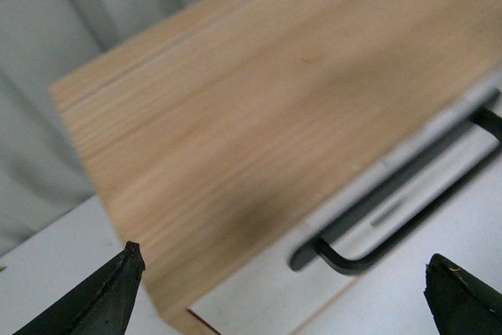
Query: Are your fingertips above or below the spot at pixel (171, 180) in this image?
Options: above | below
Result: below
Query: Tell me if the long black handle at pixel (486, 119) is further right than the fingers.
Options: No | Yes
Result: Yes
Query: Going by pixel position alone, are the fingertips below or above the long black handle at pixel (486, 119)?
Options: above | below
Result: below
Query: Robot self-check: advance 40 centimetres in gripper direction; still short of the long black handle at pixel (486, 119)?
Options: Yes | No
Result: No
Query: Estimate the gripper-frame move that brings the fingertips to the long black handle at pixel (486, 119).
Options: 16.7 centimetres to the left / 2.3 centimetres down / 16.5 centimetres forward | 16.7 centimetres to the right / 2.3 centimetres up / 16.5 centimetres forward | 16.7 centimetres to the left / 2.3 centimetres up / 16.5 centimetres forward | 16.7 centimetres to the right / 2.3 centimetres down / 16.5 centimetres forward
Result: 16.7 centimetres to the right / 2.3 centimetres down / 16.5 centimetres forward
